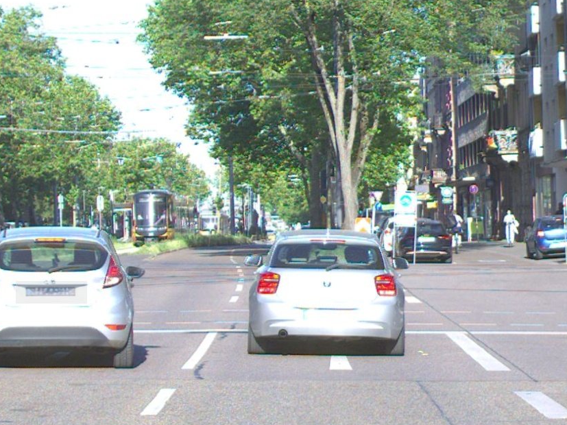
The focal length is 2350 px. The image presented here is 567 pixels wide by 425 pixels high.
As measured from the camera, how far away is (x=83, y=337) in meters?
23.5

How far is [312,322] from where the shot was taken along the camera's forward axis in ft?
85.1

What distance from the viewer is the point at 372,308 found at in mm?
25789

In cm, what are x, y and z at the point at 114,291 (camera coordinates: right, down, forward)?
(-169, 79, 2363)

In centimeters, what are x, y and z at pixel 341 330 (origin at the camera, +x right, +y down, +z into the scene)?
(65, 129, 2590)

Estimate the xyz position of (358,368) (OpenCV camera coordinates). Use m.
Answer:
(0.77, 1.58, 23.92)

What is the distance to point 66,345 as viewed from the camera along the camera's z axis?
78.6ft

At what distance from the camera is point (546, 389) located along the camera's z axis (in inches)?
825

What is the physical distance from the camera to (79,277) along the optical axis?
77.3 ft

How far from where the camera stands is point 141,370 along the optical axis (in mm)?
23542

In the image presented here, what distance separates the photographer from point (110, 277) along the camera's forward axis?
2358 cm

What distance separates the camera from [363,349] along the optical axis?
27.1 meters
